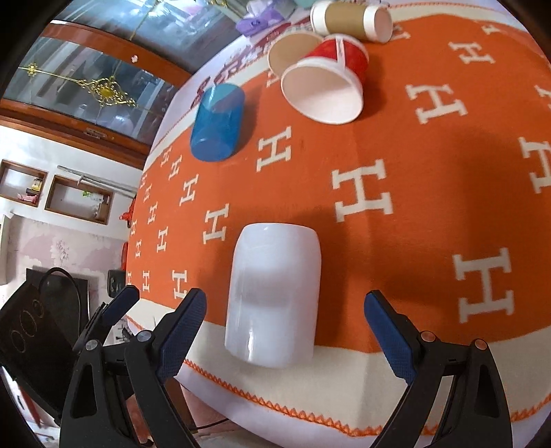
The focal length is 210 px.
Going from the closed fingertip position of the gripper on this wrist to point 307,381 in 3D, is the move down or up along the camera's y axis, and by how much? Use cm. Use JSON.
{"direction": "down", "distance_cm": 8.8}

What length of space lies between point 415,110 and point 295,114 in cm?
13.3

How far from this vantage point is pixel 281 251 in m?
0.131

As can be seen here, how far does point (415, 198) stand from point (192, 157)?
35.9 cm

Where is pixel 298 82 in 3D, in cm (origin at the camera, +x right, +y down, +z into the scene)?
(1.2, -13.3, 14.7)

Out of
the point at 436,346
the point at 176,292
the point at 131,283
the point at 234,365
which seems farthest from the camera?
the point at 131,283

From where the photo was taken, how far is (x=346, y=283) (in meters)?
0.151

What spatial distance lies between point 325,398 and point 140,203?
0.642 metres

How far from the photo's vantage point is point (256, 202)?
0.724 ft

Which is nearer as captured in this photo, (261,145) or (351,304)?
(351,304)

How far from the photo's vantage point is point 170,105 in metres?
0.632

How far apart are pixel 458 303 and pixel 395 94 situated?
0.184m

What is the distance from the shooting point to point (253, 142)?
0.805ft

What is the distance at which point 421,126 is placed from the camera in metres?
0.130

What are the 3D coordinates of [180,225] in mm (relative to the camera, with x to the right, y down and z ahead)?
(-171, -18, 316)

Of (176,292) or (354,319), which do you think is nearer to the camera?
(354,319)

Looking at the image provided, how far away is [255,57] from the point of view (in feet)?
1.041

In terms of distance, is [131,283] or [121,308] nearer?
[121,308]

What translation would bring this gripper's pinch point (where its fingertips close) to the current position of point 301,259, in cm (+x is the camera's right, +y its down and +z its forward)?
(0.9, -2.2, 0.3)

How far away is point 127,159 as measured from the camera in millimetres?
1034

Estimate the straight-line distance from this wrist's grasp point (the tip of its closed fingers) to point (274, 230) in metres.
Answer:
0.042

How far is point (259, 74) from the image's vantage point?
285 millimetres

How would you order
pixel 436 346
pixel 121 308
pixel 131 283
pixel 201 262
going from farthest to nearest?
pixel 131 283 → pixel 201 262 → pixel 121 308 → pixel 436 346

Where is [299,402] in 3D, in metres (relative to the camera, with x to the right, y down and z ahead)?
(0.013, 0.151, 0.150)

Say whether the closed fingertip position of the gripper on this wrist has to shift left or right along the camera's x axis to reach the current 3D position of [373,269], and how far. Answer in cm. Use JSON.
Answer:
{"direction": "right", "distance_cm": 6.3}

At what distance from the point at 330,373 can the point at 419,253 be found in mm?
114

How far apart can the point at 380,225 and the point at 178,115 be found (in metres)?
0.620
